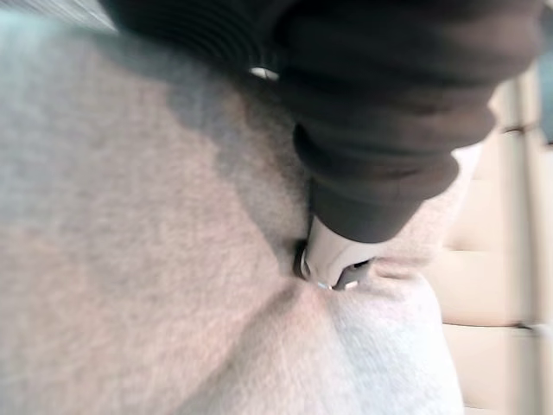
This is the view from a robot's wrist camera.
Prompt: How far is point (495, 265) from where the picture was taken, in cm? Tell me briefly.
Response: Somewhere near 79cm.

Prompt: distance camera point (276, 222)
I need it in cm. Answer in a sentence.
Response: The depth is 8cm.

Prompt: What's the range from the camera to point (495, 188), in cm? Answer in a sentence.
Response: The depth is 81cm.

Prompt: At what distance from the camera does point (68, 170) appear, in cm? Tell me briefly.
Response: About 6cm from the camera.

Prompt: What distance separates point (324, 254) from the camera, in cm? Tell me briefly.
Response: Estimated at 8cm.

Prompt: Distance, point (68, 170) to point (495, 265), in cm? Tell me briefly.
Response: Somewhere around 101cm.

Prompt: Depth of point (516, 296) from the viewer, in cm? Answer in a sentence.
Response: It's about 78cm away.

